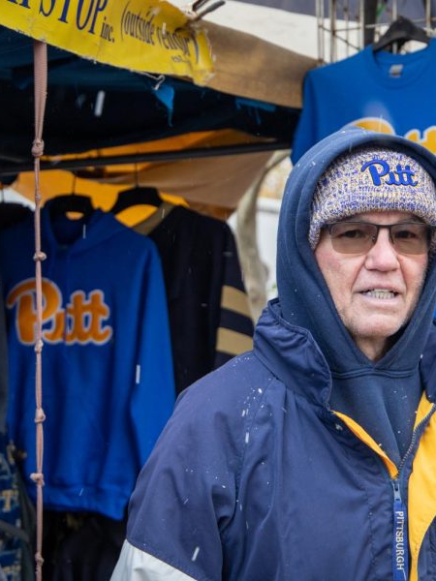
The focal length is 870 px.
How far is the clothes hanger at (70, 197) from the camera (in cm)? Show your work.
Edge pixels: (48, 210), (78, 182)
Actual size ≈ 18.9 cm
Size in the image = √((78 - 48)² + (210 - 182)²) = 41 px
Depth = focal length × actual size / size in the image = 870 × 18.9 / 41 = 401.0 cm
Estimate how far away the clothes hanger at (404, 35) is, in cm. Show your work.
Edge pixels: (372, 48), (427, 32)
Actual size ≈ 25.5 cm
Size in the image = √((427 - 372)² + (48 - 32)²) = 57 px
Depth = focal length × actual size / size in the image = 870 × 25.5 / 57 = 389.2 cm
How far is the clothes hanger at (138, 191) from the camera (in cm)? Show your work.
Edge pixels: (139, 171), (112, 213)
Actual size ≈ 23.8 cm
Size in the image = √((139 - 112)² + (213 - 171)²) = 50 px
Depth = focal length × actual size / size in the image = 870 × 23.8 / 50 = 414.1 cm
